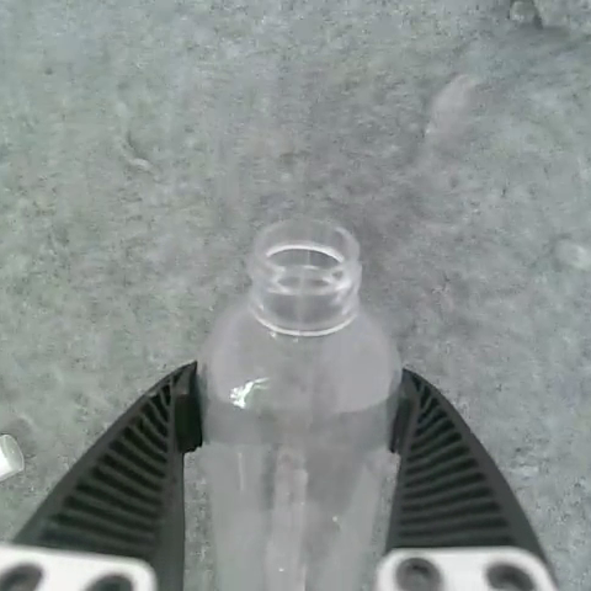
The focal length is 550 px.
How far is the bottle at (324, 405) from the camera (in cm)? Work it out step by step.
Actual span ≈ 4.3 cm
Edge pixels: (202, 405), (394, 405)
Span in pixels = 394 − 202 = 192 px
Distance = focal length × actual span ÷ span in pixels = 550 × 4.3 ÷ 192 = 12.3 cm
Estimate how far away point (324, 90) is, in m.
0.31
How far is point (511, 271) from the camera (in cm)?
28.8
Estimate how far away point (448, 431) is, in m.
0.11
